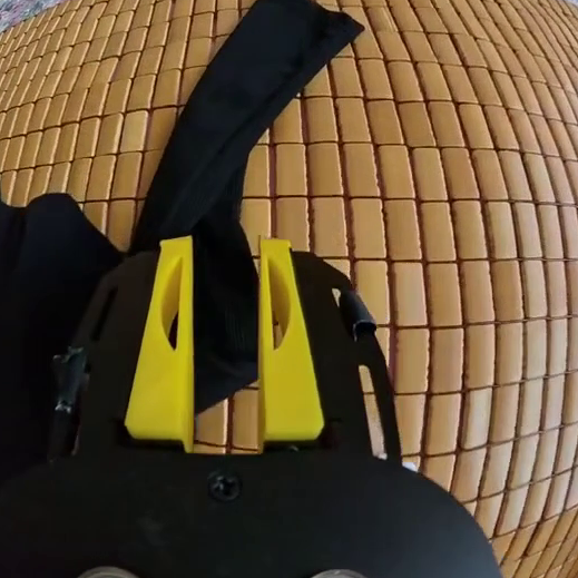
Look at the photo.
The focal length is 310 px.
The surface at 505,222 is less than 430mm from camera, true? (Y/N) Y
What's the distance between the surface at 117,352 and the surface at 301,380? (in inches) 1.8in
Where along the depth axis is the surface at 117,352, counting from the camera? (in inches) 2.8in
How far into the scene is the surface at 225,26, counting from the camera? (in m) 0.245m
